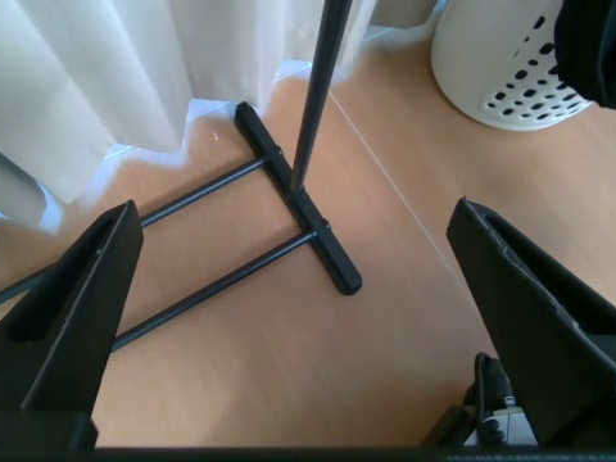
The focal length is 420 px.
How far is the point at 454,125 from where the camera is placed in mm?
856

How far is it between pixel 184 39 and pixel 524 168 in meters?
0.66

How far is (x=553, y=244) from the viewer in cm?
80.3

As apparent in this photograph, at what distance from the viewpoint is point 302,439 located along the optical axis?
0.65 m

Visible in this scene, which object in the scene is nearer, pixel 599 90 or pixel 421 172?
pixel 599 90

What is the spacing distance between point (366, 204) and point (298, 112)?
22.8cm

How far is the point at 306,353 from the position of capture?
2.279 feet

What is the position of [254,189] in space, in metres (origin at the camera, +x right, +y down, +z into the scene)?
(-0.099, -0.078, 0.768)

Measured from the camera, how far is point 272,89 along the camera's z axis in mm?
840

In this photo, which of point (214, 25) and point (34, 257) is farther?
point (34, 257)

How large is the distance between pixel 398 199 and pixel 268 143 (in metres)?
0.26

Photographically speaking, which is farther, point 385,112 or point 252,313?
point 385,112

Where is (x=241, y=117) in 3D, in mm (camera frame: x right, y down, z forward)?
(-125, -214, 780)

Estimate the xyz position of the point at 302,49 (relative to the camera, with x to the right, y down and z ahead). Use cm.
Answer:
(-1.2, -34.7, 80.2)

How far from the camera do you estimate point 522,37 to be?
0.63m

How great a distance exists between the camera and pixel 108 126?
0.66m

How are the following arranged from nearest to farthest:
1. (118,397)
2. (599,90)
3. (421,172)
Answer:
(599,90) < (118,397) < (421,172)

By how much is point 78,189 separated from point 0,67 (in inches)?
10.75

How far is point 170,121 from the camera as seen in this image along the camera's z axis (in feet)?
2.15

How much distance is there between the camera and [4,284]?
0.67 meters

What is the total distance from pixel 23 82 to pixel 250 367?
20.27 inches

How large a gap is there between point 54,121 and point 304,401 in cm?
56.1

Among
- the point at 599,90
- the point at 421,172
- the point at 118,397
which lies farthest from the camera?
the point at 421,172
